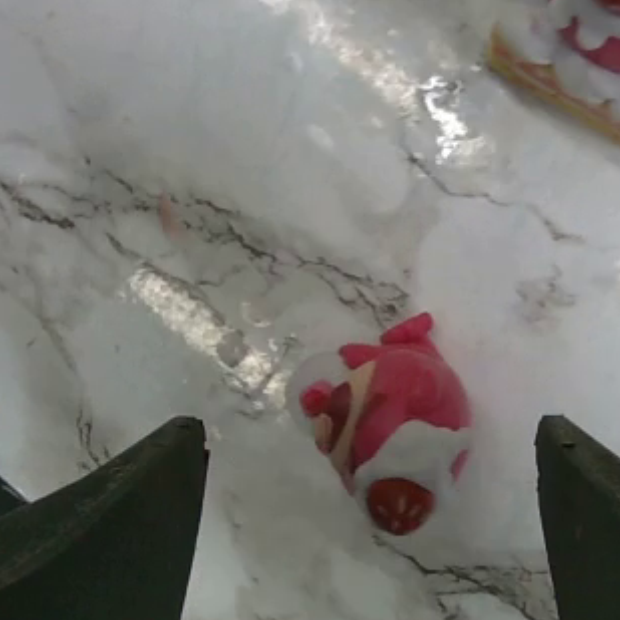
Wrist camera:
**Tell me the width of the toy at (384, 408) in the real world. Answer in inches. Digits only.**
1.3

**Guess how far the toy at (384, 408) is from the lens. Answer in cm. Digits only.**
16.4

